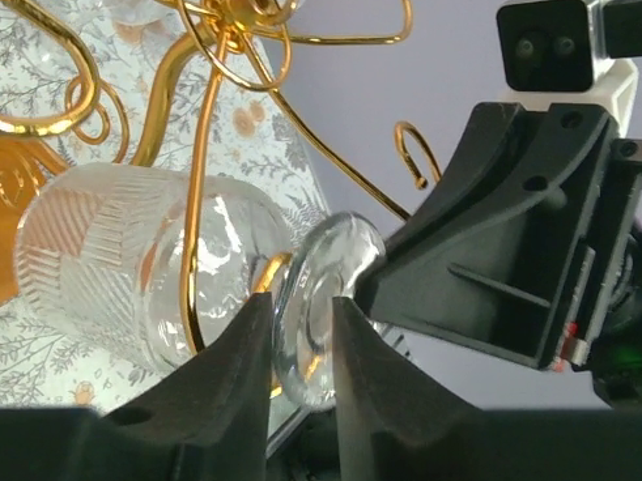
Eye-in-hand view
- the point at 368,198 behind the point at 404,405 (depth) (m): 0.781
- the point at 327,320 behind the point at 234,439 (depth) (m): 0.098
- the point at 349,412 behind the point at 100,442 (depth) (m): 0.041
- the point at 199,409 depth (from camera) (m): 0.076
- 3D distance between the point at 349,412 and the point at 327,320 (m): 0.084
- 3D distance between the point at 404,405 and the point at 368,198 (m): 0.788
